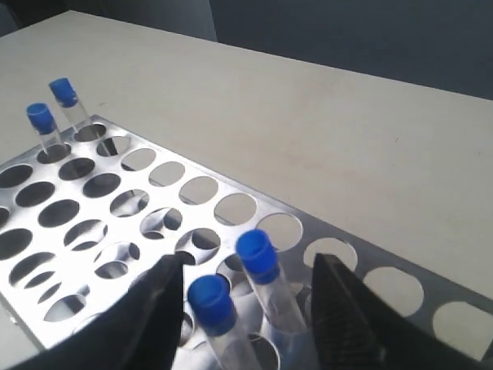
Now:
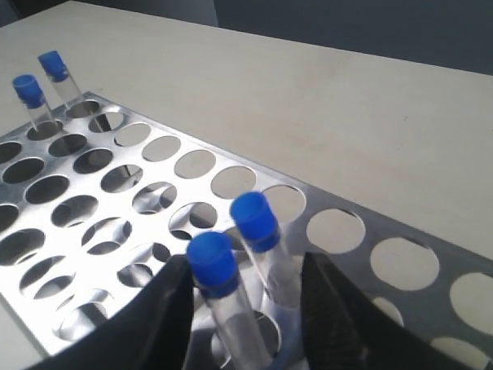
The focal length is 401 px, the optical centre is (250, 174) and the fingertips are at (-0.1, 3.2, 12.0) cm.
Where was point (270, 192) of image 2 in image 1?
[270, 219]
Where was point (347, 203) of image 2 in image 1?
[341, 233]
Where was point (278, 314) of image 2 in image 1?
[277, 338]
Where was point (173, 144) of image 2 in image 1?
[177, 170]
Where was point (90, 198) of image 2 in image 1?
[99, 222]
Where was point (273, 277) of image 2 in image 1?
[273, 304]
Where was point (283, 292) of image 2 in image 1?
[283, 319]
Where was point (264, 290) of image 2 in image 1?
[264, 315]
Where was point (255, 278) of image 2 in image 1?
[254, 304]
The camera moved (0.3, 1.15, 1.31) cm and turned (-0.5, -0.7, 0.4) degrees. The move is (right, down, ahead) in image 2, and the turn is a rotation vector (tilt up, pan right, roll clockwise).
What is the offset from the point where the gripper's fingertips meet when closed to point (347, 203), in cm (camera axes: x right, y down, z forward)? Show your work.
In image 1: (341, 233)
Lens distortion: small
With the camera's turn undone = (341, 233) rotated by (0.5, 0.7, -0.4) degrees = (346, 229)
Shift in y = 229 - 203 = 26 px
Pixels from centre = 229 - 174 = 55 px
Depth = (focal length * move down - pixels from centre * move ahead) / shift = (401 * 1.15 - 55 * 1.31) / 26 = (461.15 - 72.05) / 26 = 389.1 / 26 = 15.0 cm
Right of the camera = (x - centre x) * depth / focal length = (347 - 250) * 15.0 / 401 = 3.6 cm
Down from the camera = (y - centre y) * depth / focal length = (203 - 174) * 15.0 / 401 = 1.1 cm
Offset = (right, down, depth) - fingertips = (3.6, 1.1, 15.0) - (-0.1, 3.2, 12.0) = (3.7, -2.1, 3.0) cm
Between the fingers? no
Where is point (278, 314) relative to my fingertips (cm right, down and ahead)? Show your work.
In image 1: (277, 338)
Lens distortion: small
With the camera's turn undone = (277, 338) rotated by (0.5, 0.7, -0.4) degrees = (283, 334)
Shift in y = 334 - 314 = 20 px
Pixels from centre = 334 - 174 = 160 px
Depth = (focal length * move down - pixels from centre * move ahead) / shift = (401 * 1.15 - 160 * 1.31) / 20 = (461.15 - 209.6) / 20 = 251.55 / 20 = 12.6 cm
Right of the camera = (x - centre x) * depth / focal length = (278 - 250) * 12.6 / 401 = 0.9 cm
Down from the camera = (y - centre y) * depth / focal length = (314 - 174) * 12.6 / 401 = 4.4 cm
Offset = (right, down, depth) - fingertips = (0.9, 4.4, 12.6) - (-0.1, 3.2, 12.0) = (1.0, 1.2, 0.6) cm
Between the fingers? maybe
